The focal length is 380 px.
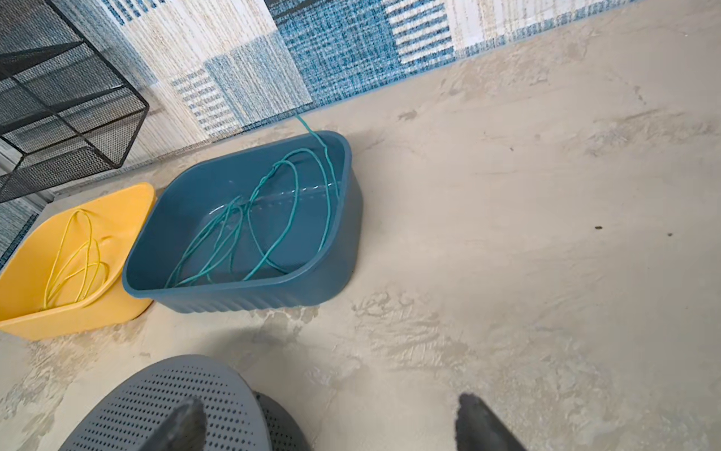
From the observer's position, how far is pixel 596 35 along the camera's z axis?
0.414 metres

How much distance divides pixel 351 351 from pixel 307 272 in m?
0.072

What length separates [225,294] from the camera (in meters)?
0.321

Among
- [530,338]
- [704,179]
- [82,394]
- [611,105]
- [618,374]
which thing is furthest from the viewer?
[82,394]

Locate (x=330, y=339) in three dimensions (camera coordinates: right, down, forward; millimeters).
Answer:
(-27, 89, 325)

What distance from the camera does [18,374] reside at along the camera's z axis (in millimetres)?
449

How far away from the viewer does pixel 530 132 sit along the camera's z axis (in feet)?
1.226

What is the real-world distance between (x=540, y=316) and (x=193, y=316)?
32.4cm

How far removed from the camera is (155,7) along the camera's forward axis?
47.8 centimetres

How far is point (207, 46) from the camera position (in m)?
0.517

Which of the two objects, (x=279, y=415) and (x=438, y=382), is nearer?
(x=438, y=382)

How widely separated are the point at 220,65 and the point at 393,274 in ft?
1.316

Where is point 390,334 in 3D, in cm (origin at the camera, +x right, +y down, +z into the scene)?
(2.2, 8.0, 30.9)

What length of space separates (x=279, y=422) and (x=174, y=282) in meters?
0.208

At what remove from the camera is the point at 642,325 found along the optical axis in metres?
0.256

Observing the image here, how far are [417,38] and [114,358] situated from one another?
0.509 meters

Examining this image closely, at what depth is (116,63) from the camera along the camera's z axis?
1.769ft

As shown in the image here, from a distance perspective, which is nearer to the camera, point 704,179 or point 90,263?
point 704,179

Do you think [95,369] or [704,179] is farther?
[95,369]

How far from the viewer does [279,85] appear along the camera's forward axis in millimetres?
555

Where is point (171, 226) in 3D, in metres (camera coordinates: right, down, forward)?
(-0.223, 0.001, 0.433)

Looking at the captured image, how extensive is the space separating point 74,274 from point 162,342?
0.245m

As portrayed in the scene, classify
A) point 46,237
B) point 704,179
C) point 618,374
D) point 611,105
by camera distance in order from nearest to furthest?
1. point 618,374
2. point 704,179
3. point 611,105
4. point 46,237
